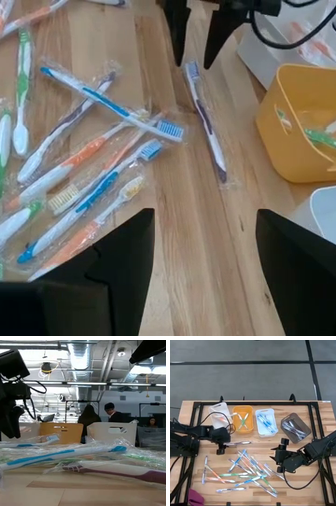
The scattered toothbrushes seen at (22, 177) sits 0.277 m from the camera.
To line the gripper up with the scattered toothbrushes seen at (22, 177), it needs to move 0.153 m left.
